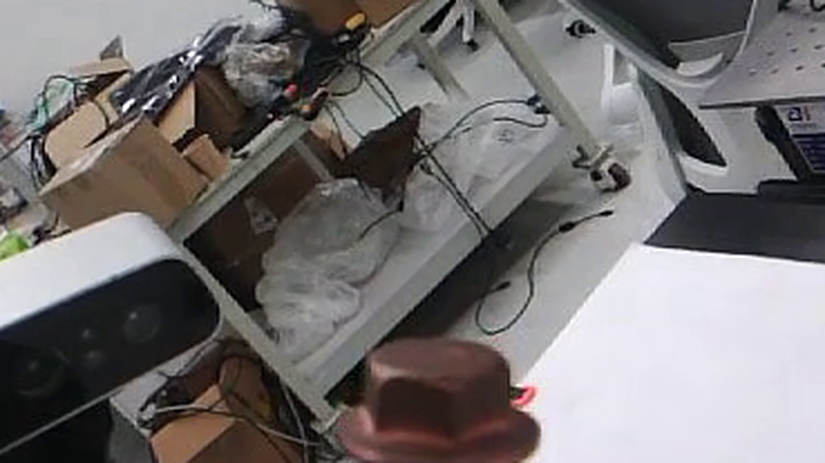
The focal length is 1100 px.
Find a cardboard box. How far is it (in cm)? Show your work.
Position in the image: (130, 171)
Endpoints: (87, 151), (163, 227)
Size in the image = √((163 - 87)² + (227 - 151)²) = 107 px
Actual size ≈ 19.4 cm
Distance from the camera = focal length · actual size / size in the image = 1100 · 19.4 / 107 = 199.4 cm
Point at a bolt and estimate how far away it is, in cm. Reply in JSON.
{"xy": [437, 423], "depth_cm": 10.0}
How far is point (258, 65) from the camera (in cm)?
219.7
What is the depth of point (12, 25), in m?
3.41
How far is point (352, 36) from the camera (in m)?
2.18
